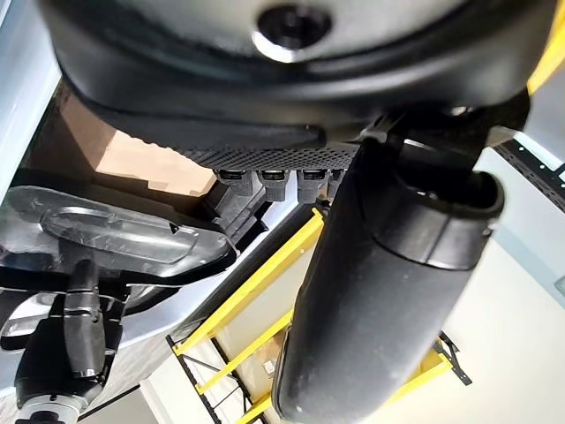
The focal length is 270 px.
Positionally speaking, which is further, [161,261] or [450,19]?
[161,261]

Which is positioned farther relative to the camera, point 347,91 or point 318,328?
point 318,328

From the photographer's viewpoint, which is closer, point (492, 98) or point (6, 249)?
point (492, 98)

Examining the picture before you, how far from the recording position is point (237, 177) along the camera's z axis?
118mm

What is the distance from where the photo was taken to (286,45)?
0.041 meters

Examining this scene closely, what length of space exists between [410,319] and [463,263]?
0.73 inches

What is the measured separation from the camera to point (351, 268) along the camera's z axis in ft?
0.208

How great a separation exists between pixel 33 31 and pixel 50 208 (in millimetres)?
165

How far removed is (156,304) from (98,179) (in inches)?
12.43

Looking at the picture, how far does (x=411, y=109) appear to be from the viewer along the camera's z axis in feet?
0.162

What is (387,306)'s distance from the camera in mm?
64

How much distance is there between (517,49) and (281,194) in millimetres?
112

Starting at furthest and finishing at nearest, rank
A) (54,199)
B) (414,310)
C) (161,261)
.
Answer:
(161,261)
(54,199)
(414,310)

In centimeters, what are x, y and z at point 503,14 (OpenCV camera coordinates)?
(3.1, -3.2, 3.9)

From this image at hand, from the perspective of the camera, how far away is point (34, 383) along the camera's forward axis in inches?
9.87

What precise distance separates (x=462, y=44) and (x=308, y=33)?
2.3 centimetres

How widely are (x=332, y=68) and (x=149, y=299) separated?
550 millimetres

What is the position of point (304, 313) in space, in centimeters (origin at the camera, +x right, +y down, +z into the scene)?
(0.2, 2.6, 8.1)

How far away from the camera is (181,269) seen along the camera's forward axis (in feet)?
1.291

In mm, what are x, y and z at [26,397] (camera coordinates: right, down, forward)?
(-256, 163, 247)

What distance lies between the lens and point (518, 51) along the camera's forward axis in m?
0.044

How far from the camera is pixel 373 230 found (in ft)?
0.191

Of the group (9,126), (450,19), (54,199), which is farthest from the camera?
(54,199)
